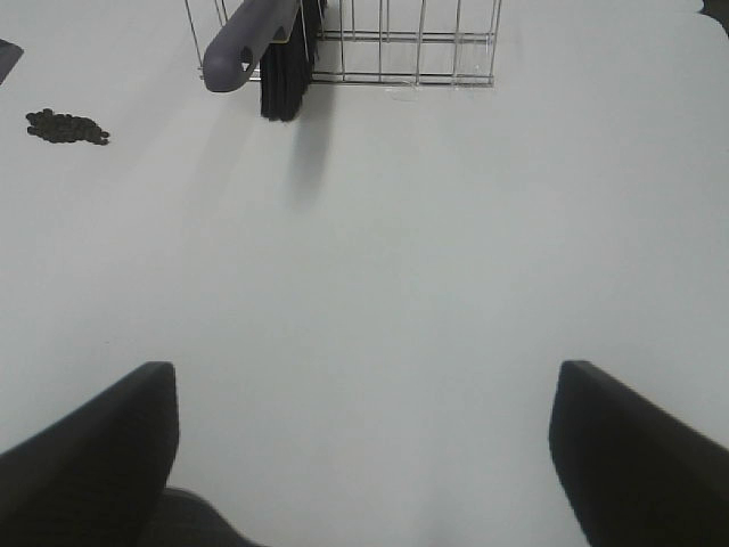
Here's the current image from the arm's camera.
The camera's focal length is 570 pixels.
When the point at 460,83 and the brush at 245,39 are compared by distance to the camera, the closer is the brush at 245,39.
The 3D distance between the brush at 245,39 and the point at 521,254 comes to 25.7cm.
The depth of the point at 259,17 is 42.5cm.
